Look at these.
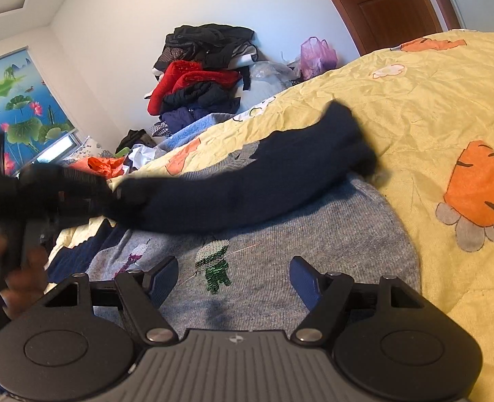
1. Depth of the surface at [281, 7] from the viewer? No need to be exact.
1622 millimeters.
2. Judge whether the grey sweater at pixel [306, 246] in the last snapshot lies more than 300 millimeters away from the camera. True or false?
False.
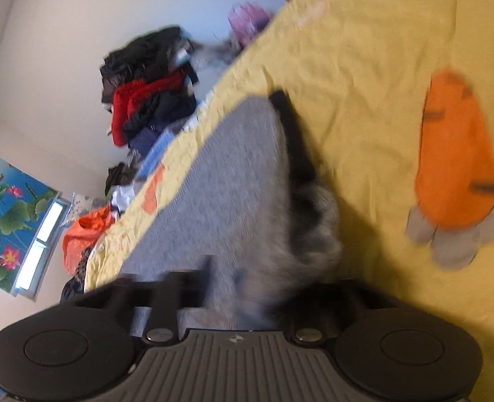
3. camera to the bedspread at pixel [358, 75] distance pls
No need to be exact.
155 millimeters.
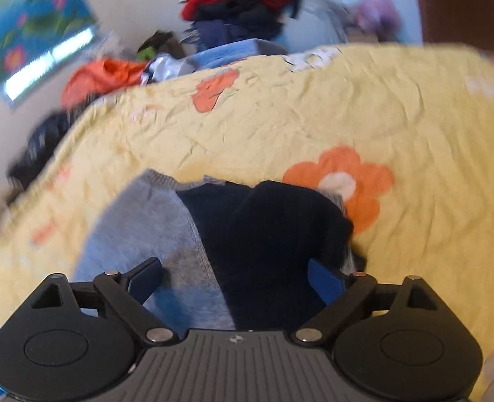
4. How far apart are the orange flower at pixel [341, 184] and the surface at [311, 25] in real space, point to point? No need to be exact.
1506 millimeters.
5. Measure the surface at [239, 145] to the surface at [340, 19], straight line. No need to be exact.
1594 millimeters.
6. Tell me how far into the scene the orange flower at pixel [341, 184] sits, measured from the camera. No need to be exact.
193 millimeters.
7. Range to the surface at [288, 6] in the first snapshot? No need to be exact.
1609 millimeters.
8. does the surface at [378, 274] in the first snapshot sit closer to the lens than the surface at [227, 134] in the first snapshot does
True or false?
True.
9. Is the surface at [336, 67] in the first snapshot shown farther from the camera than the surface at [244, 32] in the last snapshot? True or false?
True.
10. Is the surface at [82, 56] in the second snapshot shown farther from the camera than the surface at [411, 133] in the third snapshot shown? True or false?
True.
